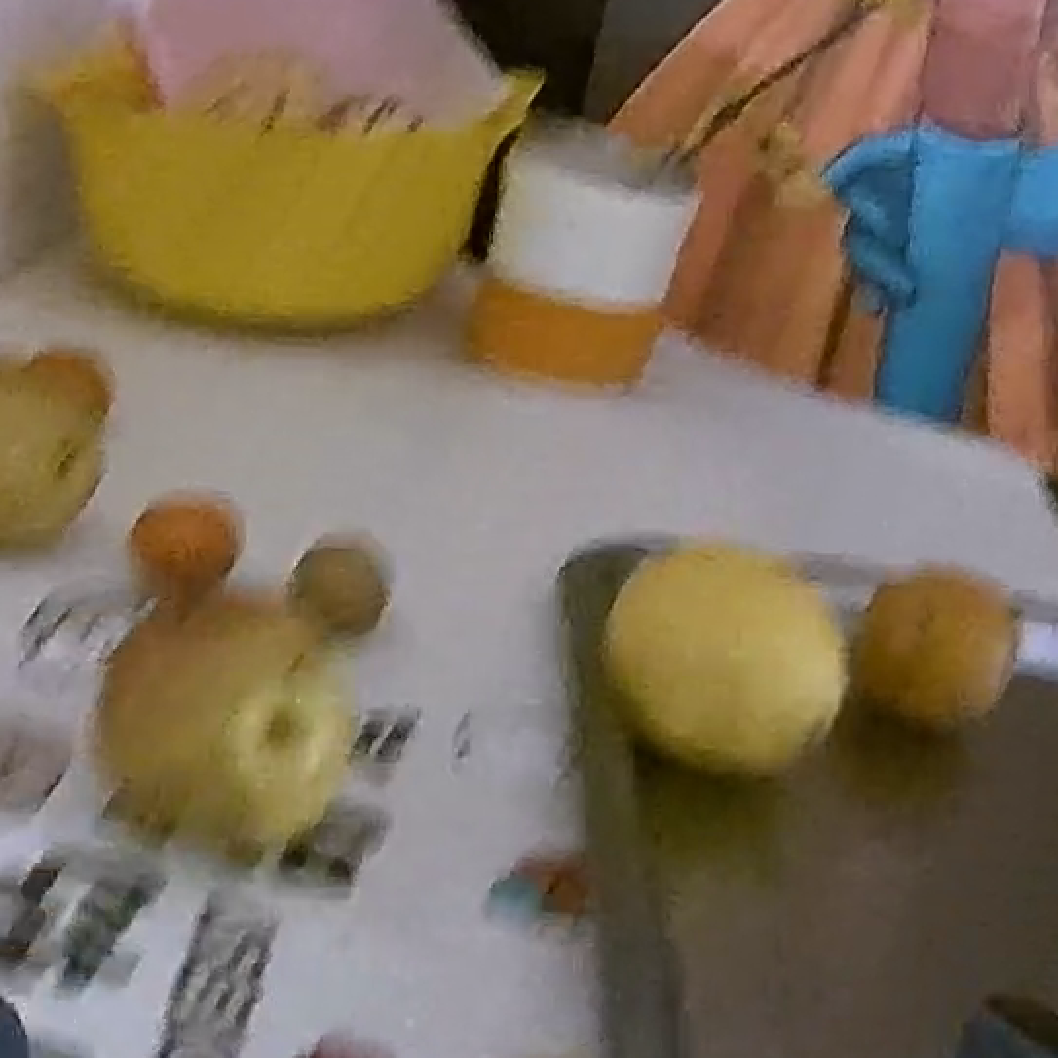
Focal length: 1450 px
Input: Rotating the image by a full turn, which half holds the metal tray at [797, 944], right or left?
A. right
B. left
Output: A
Input: Which fits the blank to make this false, closer to or farther from: 'the yellow-green fruit at [723, 645] is ___ the camera than the orange-white cup'?
A. farther from
B. closer to
Output: A
Input: If the yellow-green fruit at [723, 645] were knocked straight sideways toward the farther of the photo's left and right edges, which edge would it head for, right or left?
A. left
B. right
Output: A
Input: Moving straight at a fixed speed, which of the orange-white cup or the yellow-green fruit at [723, 645] would take the camera fewer seconds to touch?
A. the orange-white cup
B. the yellow-green fruit
Output: B
